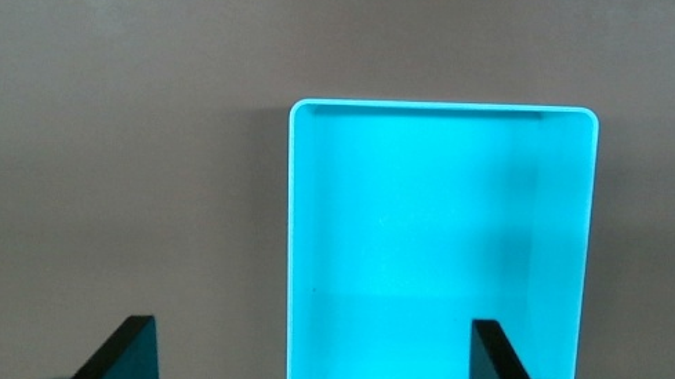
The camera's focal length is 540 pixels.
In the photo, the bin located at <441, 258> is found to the right of the gripper.
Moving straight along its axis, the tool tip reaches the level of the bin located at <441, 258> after 356 mm.
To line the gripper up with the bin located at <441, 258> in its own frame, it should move 101 mm right and 104 mm down.
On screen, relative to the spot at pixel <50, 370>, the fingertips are higher.
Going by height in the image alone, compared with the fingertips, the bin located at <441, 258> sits higher.
